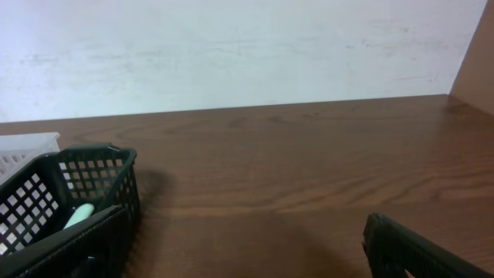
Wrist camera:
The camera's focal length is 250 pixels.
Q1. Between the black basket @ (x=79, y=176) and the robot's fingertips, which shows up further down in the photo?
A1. the robot's fingertips

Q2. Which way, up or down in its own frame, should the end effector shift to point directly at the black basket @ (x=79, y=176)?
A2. down

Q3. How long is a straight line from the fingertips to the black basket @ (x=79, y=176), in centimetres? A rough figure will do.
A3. 32 cm

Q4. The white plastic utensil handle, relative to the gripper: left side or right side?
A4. left

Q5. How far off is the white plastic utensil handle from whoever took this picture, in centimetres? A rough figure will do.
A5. 33 cm

